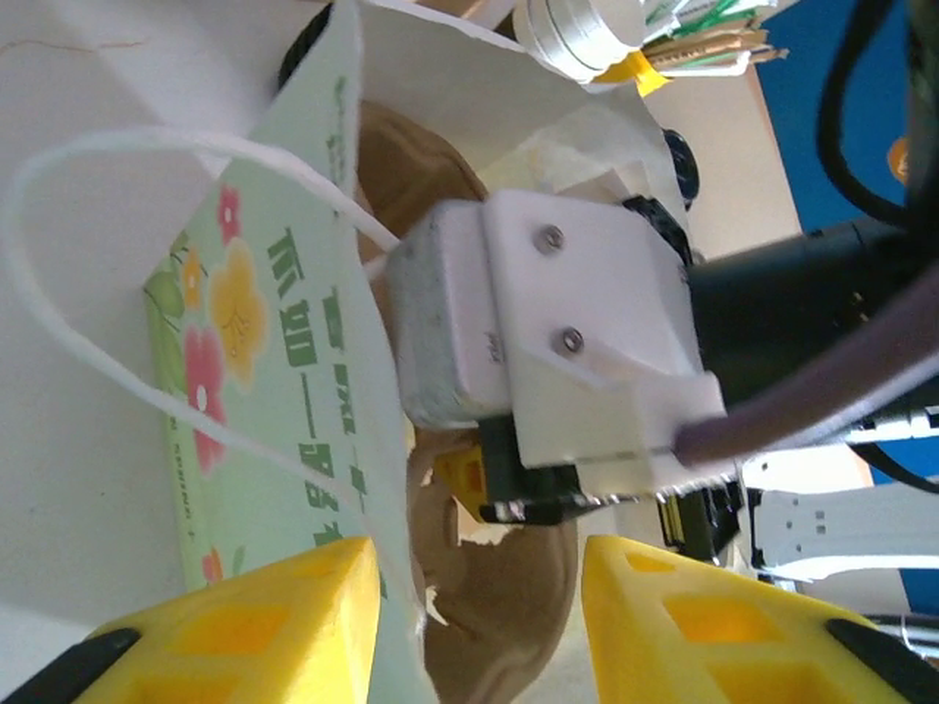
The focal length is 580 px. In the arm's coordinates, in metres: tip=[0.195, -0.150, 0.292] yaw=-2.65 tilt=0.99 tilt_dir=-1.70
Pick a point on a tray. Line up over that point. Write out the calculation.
Tray: at (506, 607)
Going straight down, the gripper lands at: (122, 541)
Gap right in the image ≈ 0.104 m
Gap up in the image ≈ -0.024 m
Image right, in the arm's axes = (cos(yaw), sin(yaw)) = (cos(-2.65), sin(-2.65)) = (-0.882, -0.472)
Image up, in the arm's axes = (-sin(yaw), cos(yaw)) = (0.472, -0.882)
Move = gap right · image right + gap up · image up = 0.104 · (-0.882, -0.472) + (-0.024) · (0.472, -0.882) = (-0.103, -0.028) m
Target = tip + move = (0.195, -0.150) + (-0.103, -0.028) = (0.092, -0.178) m
Distance to move = √((-0.103)² + (-0.028)²) = 0.107 m
Lined up already (within 0.02 m)? 0.107 ≥ 0.02, so no
